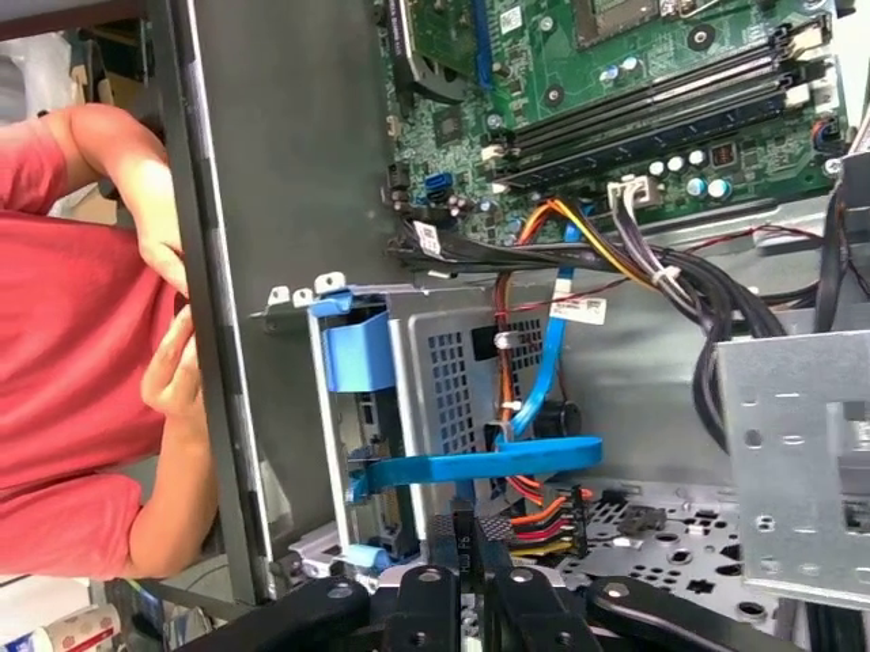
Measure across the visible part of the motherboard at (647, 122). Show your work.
Real span ≈ 25.2 cm
Opposite edges: (388, 122), (844, 122)
Span in pixels = 844 − 388 = 456 px
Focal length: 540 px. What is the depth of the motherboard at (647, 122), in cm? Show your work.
Depth = focal length × real span ÷ span in pixels = 540 × 25.2 ÷ 456 = 29.8 cm
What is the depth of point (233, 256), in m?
0.245
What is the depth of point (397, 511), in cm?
21.6
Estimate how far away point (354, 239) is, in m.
0.330
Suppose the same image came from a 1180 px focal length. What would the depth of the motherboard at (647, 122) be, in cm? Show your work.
Depth = focal length × real span ÷ span in pixels = 1180 × 25.2 ÷ 456 = 65.2 cm
